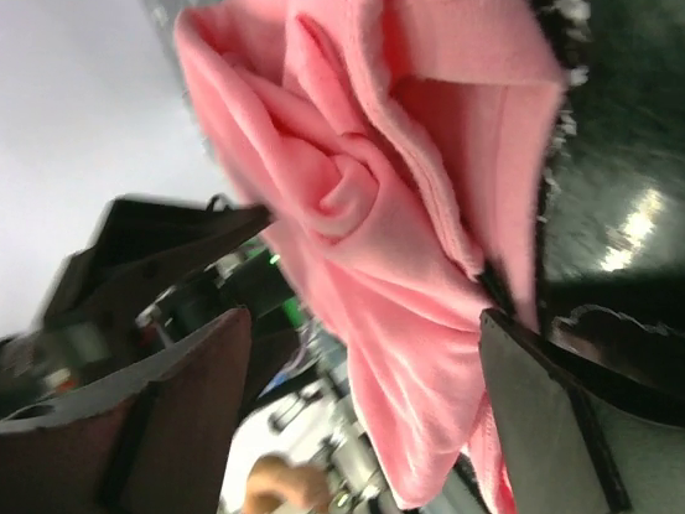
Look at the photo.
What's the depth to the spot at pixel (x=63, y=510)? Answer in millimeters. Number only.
64
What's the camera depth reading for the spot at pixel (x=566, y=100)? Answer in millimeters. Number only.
83
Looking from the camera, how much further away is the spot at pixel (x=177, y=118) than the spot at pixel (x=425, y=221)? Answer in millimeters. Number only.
573
